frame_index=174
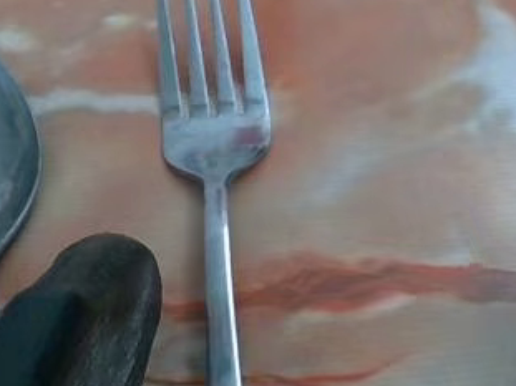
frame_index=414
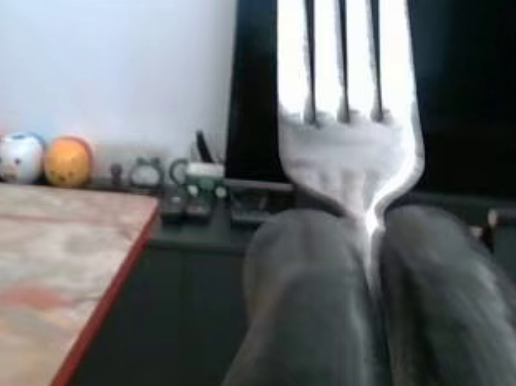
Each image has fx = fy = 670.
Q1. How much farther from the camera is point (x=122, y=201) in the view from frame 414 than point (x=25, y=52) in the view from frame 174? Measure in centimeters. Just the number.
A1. 72.6

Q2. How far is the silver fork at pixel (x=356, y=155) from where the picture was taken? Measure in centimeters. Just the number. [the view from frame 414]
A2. 11.4

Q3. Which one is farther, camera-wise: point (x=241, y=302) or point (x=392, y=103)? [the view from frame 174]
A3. point (x=392, y=103)

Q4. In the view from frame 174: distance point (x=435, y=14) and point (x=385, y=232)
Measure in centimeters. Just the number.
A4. 6.8

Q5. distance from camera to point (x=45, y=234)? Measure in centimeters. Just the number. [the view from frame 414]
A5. 72.3

